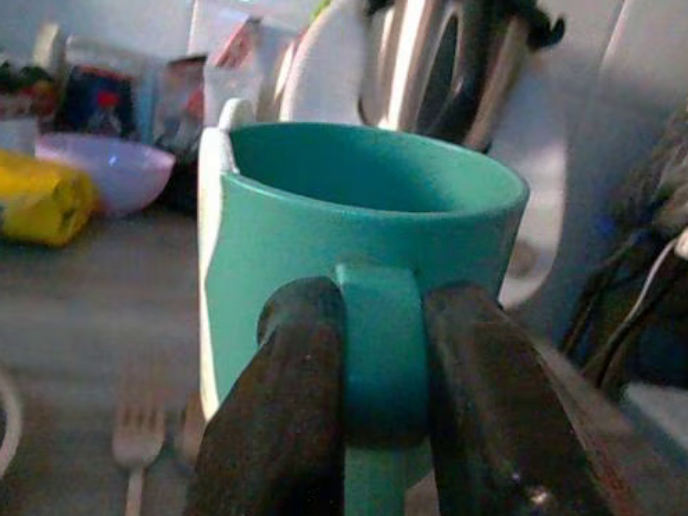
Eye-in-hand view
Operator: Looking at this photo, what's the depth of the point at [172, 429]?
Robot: 269 millimetres
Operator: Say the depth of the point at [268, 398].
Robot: 66 millimetres
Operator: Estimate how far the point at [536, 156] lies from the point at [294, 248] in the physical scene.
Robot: 527 millimetres
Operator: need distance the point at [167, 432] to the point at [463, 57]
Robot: 364 millimetres
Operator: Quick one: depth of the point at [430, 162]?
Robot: 184 millimetres
